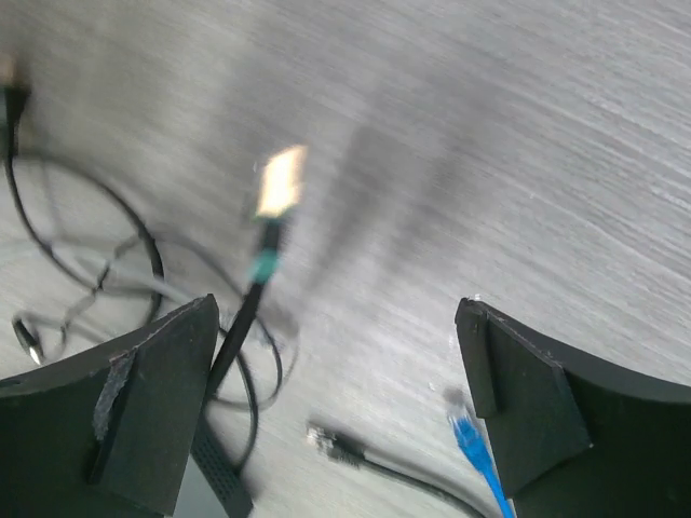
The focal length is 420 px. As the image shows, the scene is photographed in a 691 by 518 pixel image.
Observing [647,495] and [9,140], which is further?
[9,140]

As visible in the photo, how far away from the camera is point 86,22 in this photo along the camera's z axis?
256 mm

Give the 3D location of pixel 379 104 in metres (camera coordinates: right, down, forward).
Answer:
(0.018, -0.087, 0.237)

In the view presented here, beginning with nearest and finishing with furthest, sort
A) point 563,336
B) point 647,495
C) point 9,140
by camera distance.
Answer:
point 647,495 < point 563,336 < point 9,140

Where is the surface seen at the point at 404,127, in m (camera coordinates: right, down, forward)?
(0.032, -0.073, 0.237)

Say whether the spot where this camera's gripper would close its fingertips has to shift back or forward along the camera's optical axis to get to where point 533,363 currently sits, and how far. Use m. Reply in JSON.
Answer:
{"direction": "back", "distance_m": 0.054}

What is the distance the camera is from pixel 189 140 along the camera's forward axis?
0.26 meters

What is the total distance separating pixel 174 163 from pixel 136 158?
1.05 inches

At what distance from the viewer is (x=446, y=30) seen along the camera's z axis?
0.734ft

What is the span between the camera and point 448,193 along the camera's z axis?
9.43 inches

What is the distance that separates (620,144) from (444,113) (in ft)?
0.30

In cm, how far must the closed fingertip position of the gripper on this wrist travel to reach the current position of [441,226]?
11.6

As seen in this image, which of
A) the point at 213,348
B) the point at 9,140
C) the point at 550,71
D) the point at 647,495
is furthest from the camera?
the point at 9,140

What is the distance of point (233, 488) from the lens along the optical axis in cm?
29.0

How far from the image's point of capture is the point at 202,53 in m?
0.25

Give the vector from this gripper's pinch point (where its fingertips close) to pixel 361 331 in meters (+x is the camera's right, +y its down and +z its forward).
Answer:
(0.012, 0.028, 0.115)

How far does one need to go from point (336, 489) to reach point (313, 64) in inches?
10.81

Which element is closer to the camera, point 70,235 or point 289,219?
point 289,219

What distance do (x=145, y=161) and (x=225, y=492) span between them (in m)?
0.23

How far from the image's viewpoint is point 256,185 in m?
0.26

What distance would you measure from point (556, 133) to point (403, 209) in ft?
0.30

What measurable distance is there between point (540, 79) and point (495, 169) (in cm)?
5.1

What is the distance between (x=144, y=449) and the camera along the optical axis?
9.7 centimetres

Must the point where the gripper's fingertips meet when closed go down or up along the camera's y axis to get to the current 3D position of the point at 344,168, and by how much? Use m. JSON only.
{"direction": "up", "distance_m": 0.070}

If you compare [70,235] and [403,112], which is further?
[70,235]

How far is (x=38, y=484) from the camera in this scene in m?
0.07

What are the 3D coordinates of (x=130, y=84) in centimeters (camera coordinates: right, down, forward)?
(-13.4, -10.8, 25.9)
